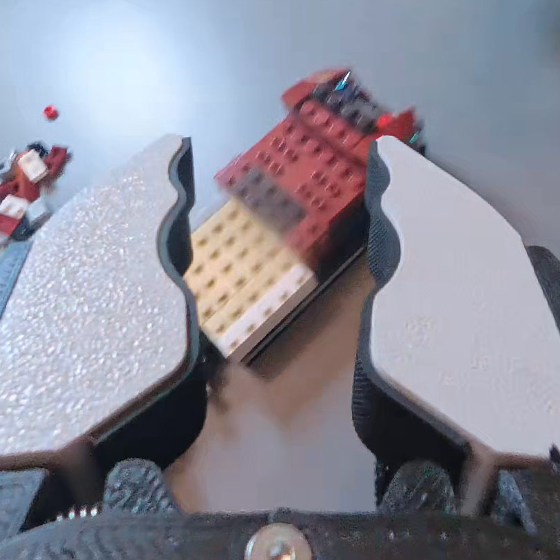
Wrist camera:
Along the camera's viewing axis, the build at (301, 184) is 206mm out.
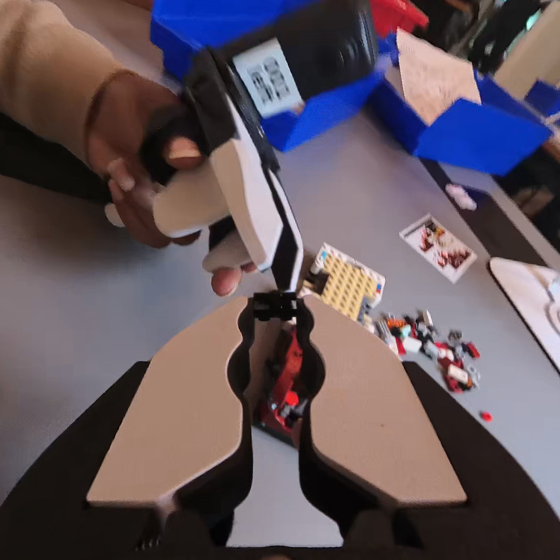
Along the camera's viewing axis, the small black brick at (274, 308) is 135mm out.
